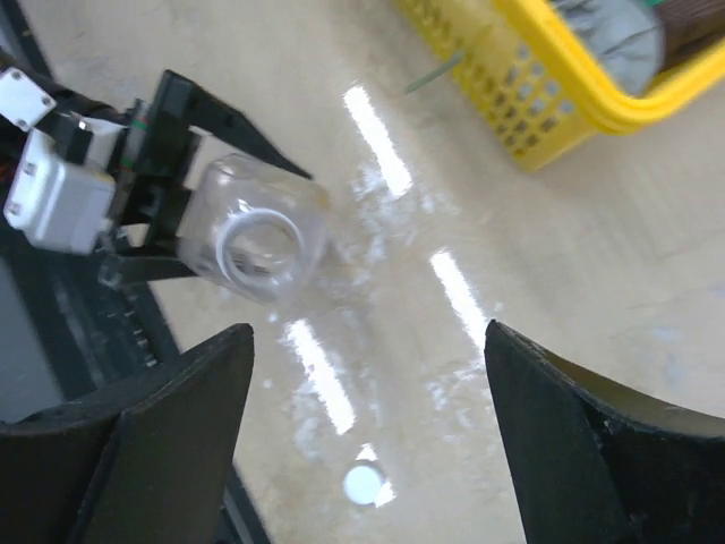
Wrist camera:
[request] Judging by depth only, is pixel <238, 68> nearer to the viewer than pixel <638, 33>? True or false?
[reply] false
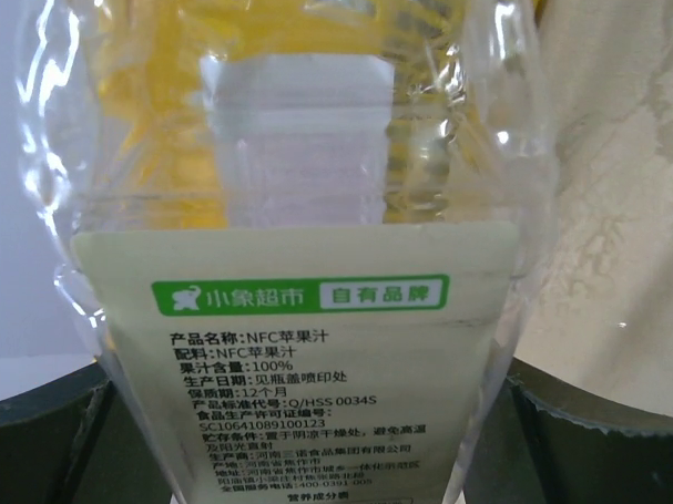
[request] Judging by depth only, is pixel <348, 339> nearer to the viewer than pixel <653, 256>? True or false?
[reply] true
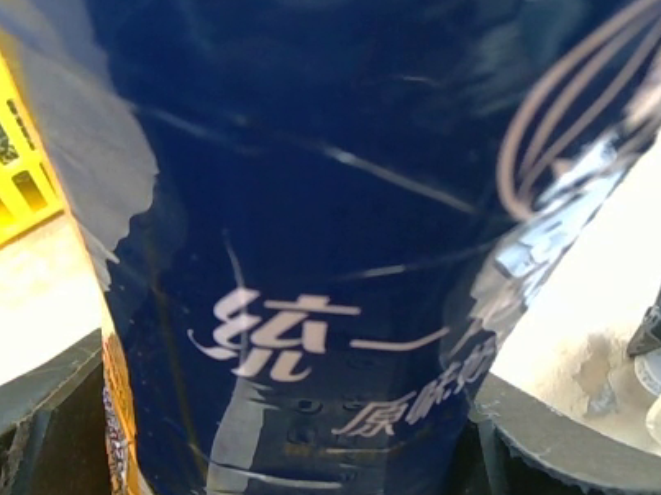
[request] Judging by depth only, is pixel <323, 438> nearer to the viewer than pixel <543, 136>? True or false?
[reply] false
